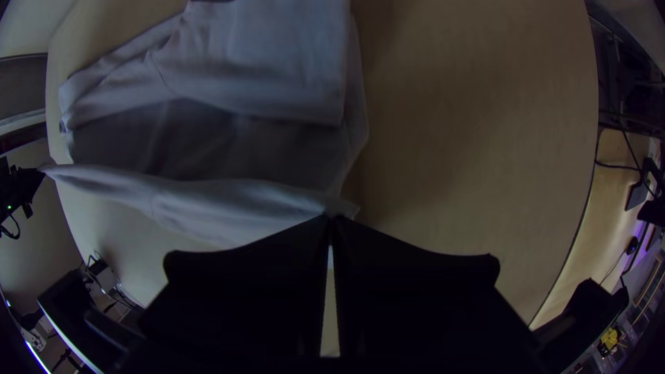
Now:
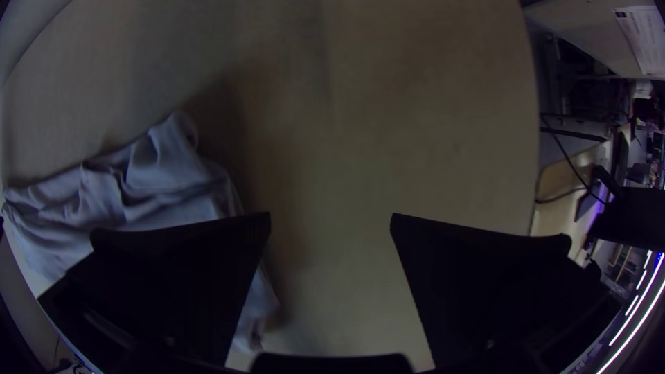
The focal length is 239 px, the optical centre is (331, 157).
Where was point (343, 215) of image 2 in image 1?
[444, 52]
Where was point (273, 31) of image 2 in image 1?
out of view
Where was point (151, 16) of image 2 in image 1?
out of view
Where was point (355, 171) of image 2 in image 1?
[453, 18]
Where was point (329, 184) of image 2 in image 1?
[432, 23]
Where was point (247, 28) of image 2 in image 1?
out of view
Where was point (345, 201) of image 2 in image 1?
[445, 40]
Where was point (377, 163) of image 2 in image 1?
[470, 17]
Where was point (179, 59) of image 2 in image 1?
out of view
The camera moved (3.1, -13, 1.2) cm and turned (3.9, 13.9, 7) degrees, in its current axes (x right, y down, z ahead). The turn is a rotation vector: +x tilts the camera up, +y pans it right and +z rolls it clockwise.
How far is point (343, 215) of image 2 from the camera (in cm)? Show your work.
In image 1: (444, 52)
Lens distortion: too large to triangulate
Depth ≈ 18.2 cm
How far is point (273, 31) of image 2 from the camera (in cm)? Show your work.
In image 1: out of view, so can't triangulate
Depth ≈ 15.1 cm
